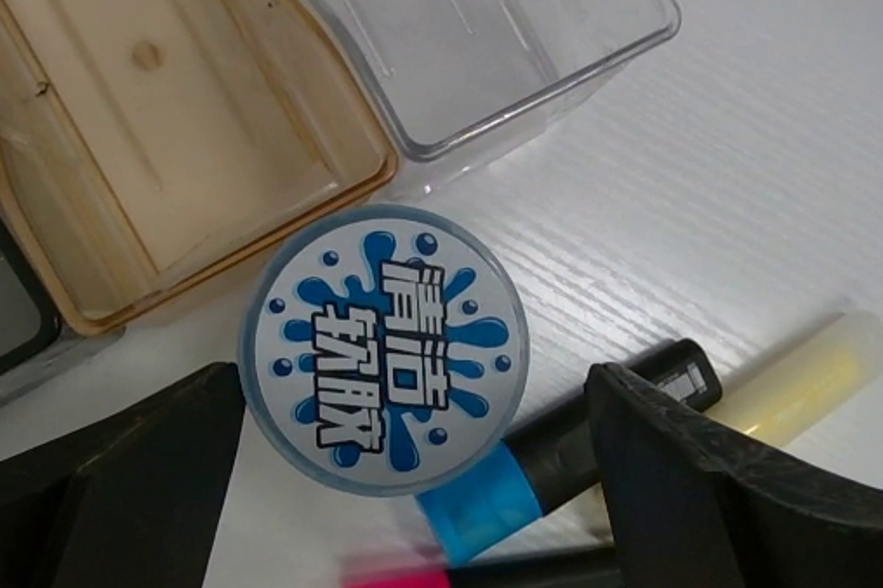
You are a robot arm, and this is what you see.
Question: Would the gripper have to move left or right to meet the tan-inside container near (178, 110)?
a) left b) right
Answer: a) left

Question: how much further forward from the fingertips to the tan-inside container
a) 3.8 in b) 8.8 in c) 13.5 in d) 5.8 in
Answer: a) 3.8 in

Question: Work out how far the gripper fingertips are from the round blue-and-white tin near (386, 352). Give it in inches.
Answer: 0.3 in

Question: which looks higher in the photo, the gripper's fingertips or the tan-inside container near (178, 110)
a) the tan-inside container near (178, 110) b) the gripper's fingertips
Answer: a) the tan-inside container near (178, 110)

